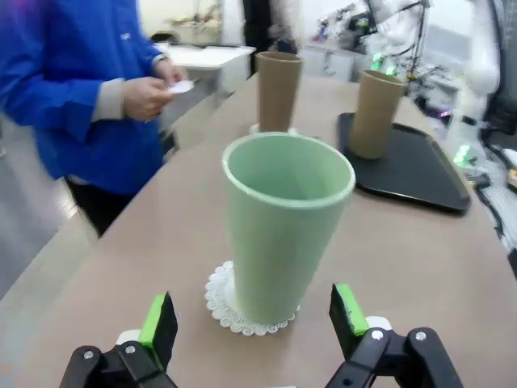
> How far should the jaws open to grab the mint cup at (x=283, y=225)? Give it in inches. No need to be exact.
Around 3 in.
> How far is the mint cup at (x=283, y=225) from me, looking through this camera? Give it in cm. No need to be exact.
Around 17 cm.
